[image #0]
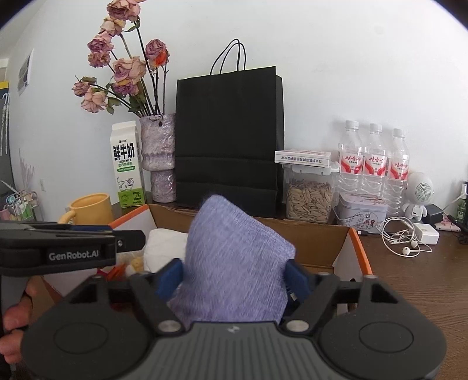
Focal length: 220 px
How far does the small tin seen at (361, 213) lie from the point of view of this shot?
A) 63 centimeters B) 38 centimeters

B

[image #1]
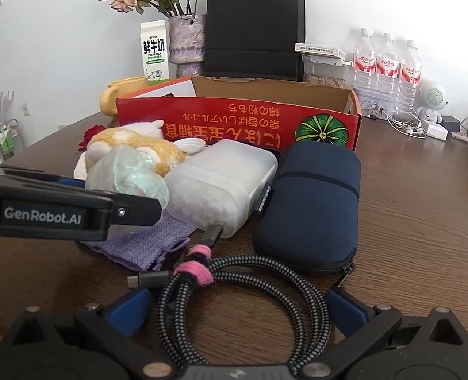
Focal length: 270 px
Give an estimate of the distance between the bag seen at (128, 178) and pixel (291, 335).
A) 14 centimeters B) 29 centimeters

A

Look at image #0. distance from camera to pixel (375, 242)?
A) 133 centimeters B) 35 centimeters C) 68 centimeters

B

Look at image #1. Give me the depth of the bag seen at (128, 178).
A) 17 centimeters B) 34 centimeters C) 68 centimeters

A

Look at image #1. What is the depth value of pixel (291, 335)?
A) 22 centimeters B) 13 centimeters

B

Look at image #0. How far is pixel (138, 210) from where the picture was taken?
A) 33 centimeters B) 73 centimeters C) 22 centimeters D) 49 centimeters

A

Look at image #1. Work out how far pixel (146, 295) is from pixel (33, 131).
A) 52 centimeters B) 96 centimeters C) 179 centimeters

C

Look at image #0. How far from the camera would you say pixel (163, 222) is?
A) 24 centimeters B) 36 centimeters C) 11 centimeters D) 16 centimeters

B

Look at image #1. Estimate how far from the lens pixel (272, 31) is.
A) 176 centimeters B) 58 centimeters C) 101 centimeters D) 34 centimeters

B

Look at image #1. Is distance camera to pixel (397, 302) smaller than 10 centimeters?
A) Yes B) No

B

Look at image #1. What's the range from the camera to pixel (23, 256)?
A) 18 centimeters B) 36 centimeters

A

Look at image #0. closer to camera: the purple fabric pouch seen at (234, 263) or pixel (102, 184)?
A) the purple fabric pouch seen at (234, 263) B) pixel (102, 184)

A

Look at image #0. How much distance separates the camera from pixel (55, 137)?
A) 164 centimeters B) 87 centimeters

B

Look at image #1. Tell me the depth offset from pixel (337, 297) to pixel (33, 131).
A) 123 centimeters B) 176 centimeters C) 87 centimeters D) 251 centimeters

A

